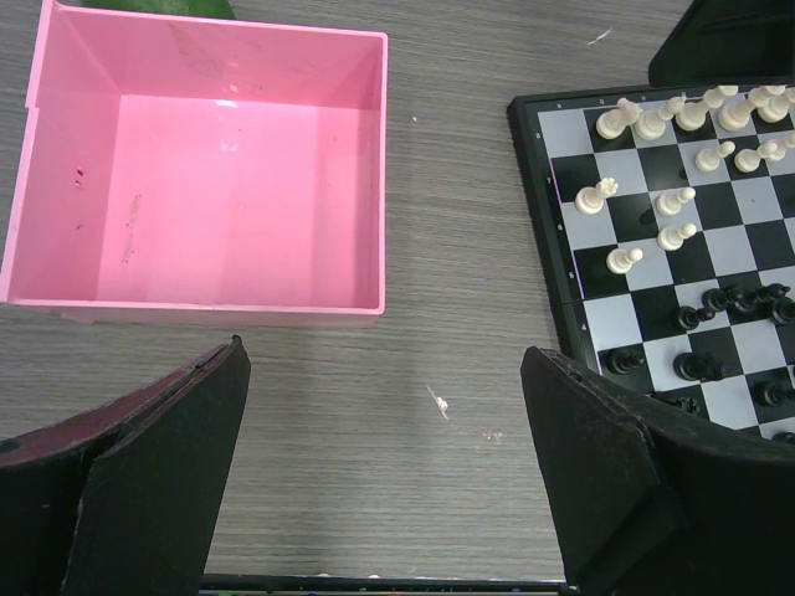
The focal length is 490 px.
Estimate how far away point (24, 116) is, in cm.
29.3
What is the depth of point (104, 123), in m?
0.282
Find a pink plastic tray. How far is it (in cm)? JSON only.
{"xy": [200, 183], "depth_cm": 29.7}
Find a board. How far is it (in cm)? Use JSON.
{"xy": [605, 311], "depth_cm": 30.0}
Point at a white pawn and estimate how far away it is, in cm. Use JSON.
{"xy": [708, 160], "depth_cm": 32.2}
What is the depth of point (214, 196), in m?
0.297
